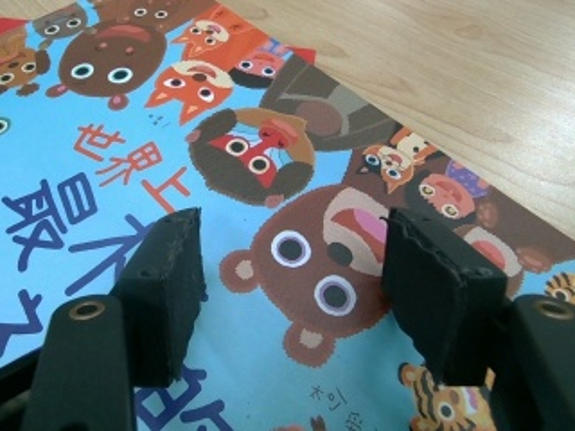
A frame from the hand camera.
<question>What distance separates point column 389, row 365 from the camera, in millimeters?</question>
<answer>100</answer>
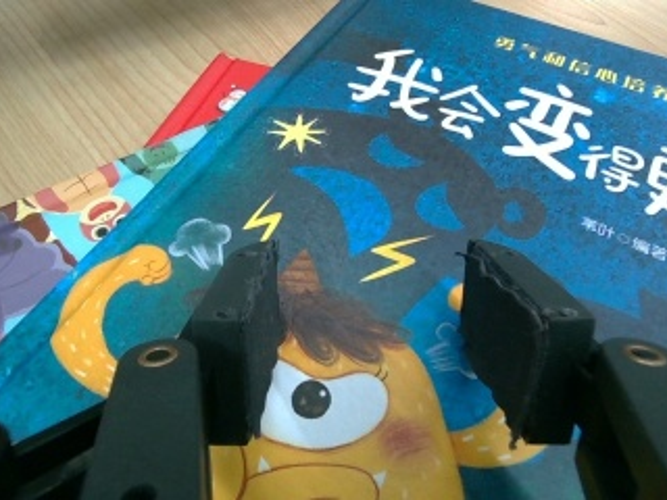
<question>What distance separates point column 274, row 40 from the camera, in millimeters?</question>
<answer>217</answer>
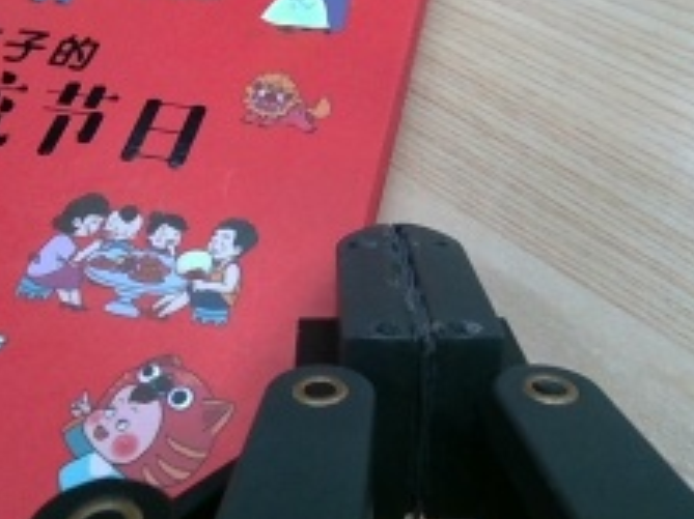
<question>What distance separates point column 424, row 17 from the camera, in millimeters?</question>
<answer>151</answer>
